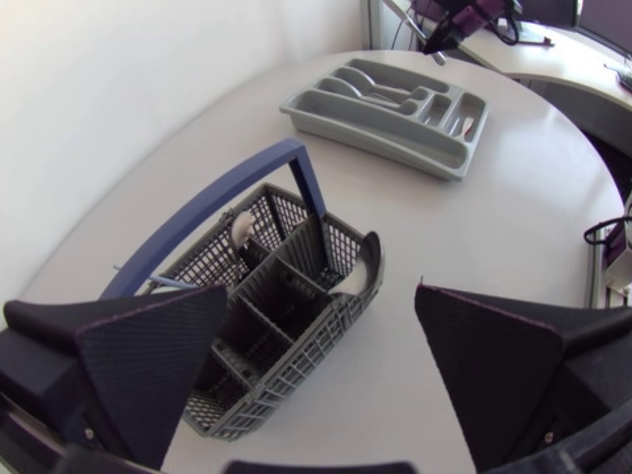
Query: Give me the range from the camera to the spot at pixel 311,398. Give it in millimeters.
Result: 293mm
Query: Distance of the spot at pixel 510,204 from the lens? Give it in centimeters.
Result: 39.9cm
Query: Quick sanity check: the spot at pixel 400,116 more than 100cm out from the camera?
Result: no
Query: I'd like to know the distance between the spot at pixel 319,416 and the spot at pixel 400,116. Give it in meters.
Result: 0.473m
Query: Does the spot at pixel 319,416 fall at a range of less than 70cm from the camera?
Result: yes
